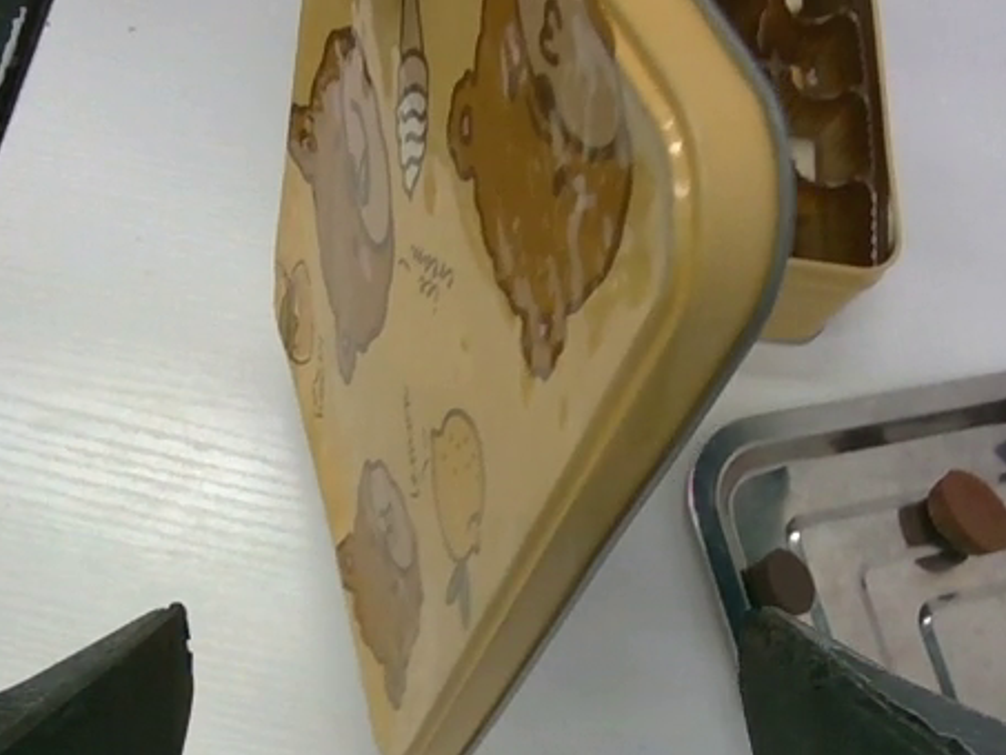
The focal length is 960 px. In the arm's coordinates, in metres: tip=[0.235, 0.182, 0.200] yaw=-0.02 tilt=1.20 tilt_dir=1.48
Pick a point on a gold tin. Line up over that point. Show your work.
Gold tin: at (534, 247)
Where the gripper would land: (420, 669)
Gap right in the picture ≈ 0.005 m
Gap up in the picture ≈ 0.051 m
Picture right, in the arm's axes = (cos(yaw), sin(yaw)) = (cos(-0.02), sin(-0.02)) = (1.000, -0.020)
Picture up, in the arm's axes = (-sin(yaw), cos(yaw)) = (0.020, 1.000)
Move = gap right · picture right + gap up · picture up = 0.005 · (1.000, -0.020) + 0.051 · (0.020, 1.000) = (0.006, 0.051) m
New position = tip + move = (0.235, 0.182) + (0.006, 0.051) = (0.241, 0.233) m
Distance to move = √(0.006² + 0.051²) = 0.051 m
Lined up to begin with (within 0.02 m)? 0.051 ≥ 0.02, so no
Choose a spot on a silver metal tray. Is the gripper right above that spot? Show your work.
Silver metal tray: at (991, 627)
Where the gripper would land: (420, 669)
Gap right in the picture ≈ 0.251 m
Gap up in the picture ≈ 0.046 m
Picture right, in the arm's axes = (cos(yaw), sin(yaw)) = (cos(-0.02), sin(-0.02)) = (1.000, -0.020)
Picture up, in the arm's axes = (-sin(yaw), cos(yaw)) = (0.020, 1.000)
Move = gap right · picture right + gap up · picture up = 0.251 · (1.000, -0.020) + 0.046 · (0.020, 1.000) = (0.252, 0.041) m
New position = tip + move = (0.235, 0.182) + (0.252, 0.041) = (0.487, 0.223) m
Distance to move = √(0.252² + 0.041²) = 0.255 m
Lined up (within 0.02 m)? 0.255 ≥ 0.02, so no
